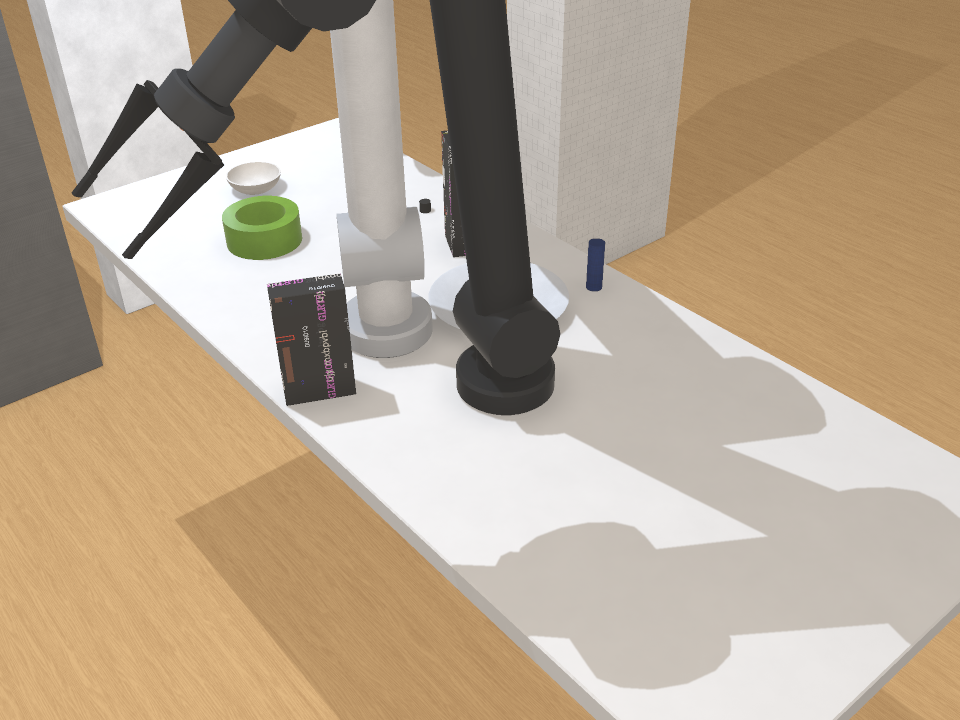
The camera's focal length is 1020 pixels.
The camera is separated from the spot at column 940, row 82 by 411 cm.
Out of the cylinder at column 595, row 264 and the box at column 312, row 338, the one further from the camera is the cylinder.
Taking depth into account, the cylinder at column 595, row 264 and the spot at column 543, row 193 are 137 cm apart.
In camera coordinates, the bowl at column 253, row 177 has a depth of 174 cm.
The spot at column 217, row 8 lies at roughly 499 cm from the camera.
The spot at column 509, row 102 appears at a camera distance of 102 cm.
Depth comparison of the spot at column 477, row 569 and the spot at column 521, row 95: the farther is the spot at column 521, row 95.
